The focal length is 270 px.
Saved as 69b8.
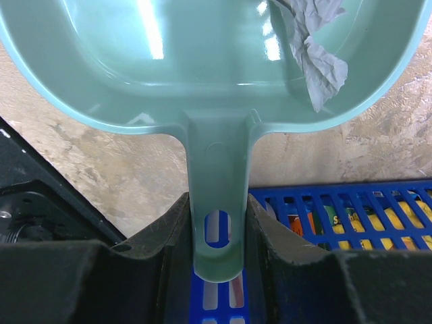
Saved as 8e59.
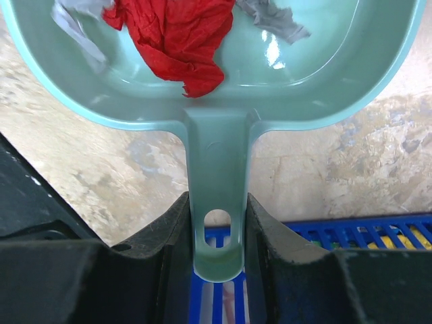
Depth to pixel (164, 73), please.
11.3 cm
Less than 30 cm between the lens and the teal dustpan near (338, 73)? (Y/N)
Y
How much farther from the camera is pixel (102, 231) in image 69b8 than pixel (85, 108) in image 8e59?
16.5 cm
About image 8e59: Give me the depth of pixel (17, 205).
21.0 cm
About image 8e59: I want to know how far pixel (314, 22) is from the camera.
11.2 cm
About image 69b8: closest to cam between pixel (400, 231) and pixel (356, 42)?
pixel (356, 42)
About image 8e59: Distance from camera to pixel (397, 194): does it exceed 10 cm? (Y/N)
Y
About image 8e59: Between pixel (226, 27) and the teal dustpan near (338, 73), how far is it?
5.2 cm
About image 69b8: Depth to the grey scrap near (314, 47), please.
11.1 cm
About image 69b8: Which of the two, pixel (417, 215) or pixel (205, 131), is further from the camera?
pixel (417, 215)
